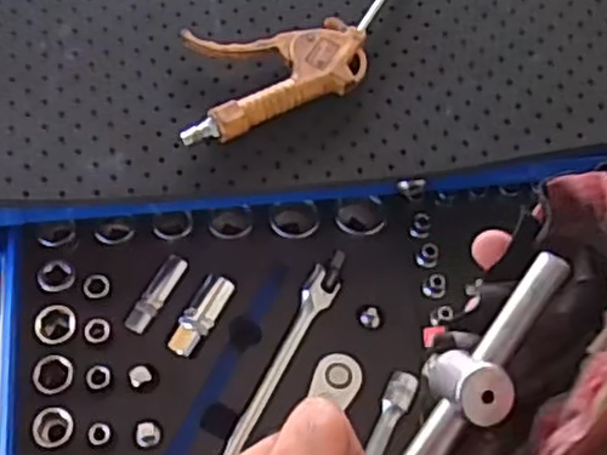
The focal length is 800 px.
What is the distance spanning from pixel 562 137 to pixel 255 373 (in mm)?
274

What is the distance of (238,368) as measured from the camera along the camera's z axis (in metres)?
0.57

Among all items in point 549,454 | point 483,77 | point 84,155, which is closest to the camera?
point 549,454

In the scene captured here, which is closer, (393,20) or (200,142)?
(200,142)

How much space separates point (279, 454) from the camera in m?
0.28

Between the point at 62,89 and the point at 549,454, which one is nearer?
the point at 549,454

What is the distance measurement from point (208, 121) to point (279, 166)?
0.193 ft

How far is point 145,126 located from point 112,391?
0.19 m

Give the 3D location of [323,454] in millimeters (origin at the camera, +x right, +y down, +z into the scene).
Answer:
(7, 76, 271)

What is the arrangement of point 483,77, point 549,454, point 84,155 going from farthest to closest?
point 483,77 → point 84,155 → point 549,454

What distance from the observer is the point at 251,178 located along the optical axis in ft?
1.81

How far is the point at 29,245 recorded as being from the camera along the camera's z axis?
59.2 cm

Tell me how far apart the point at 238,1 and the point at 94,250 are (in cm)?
22.9

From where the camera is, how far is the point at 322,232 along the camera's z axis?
0.62m

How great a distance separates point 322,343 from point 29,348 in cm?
20.6

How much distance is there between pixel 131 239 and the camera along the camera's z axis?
1.989ft

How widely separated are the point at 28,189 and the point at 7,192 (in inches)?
0.52

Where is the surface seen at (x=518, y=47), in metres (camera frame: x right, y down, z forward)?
(0.164, -0.138, 0.613)

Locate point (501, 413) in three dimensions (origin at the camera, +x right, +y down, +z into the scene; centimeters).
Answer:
(7.3, 6.9, 30.2)

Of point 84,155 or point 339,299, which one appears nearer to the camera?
point 84,155

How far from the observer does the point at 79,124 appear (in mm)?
562

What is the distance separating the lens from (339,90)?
0.58m

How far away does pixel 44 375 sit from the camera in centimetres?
54.2
